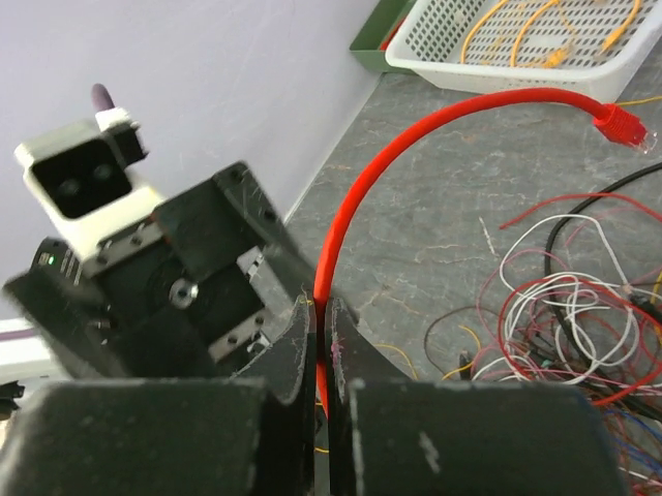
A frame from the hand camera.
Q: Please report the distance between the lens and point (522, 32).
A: Depth: 58.5 cm.
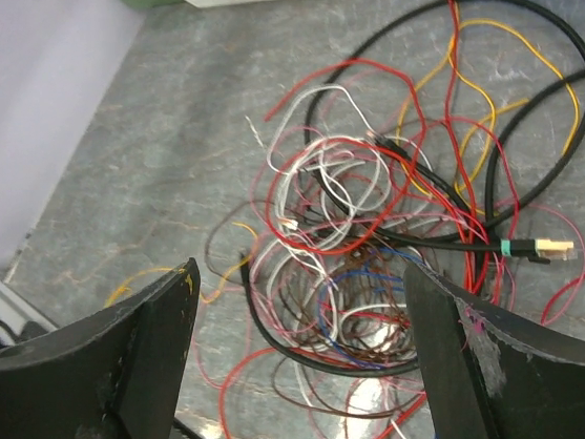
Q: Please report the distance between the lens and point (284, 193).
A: Depth: 41.4 cm.
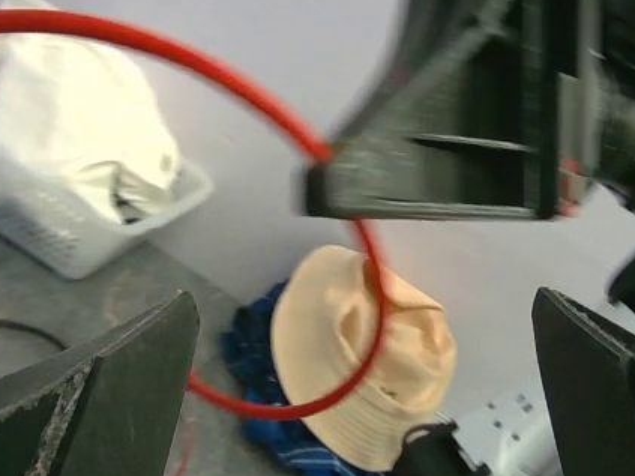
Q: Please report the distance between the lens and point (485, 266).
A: Depth: 76.3 cm.
